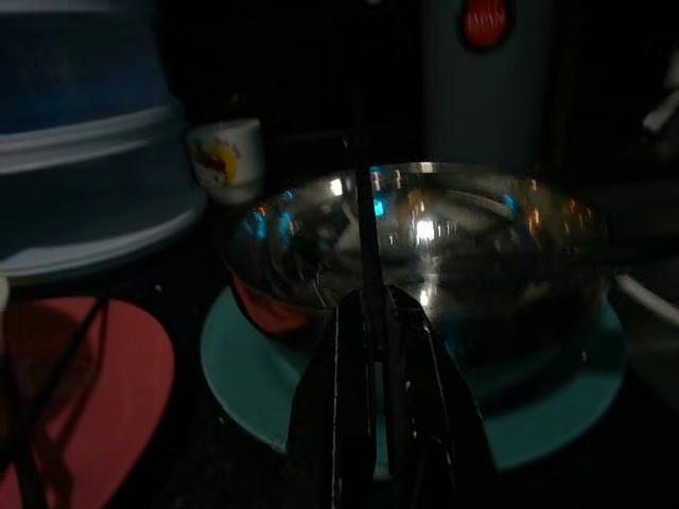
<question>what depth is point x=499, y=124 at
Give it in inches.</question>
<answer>Approximately 15.9 inches.</answer>
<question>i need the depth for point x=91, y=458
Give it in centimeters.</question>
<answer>Approximately 17.2 centimeters.</answer>
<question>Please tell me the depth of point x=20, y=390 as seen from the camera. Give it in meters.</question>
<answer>Approximately 0.218 meters.</answer>
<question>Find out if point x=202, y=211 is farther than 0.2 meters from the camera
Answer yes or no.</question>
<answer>Yes.</answer>
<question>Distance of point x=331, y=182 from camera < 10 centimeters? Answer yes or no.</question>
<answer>No.</answer>
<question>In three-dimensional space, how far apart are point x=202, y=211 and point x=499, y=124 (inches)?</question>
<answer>Approximately 12.1 inches.</answer>
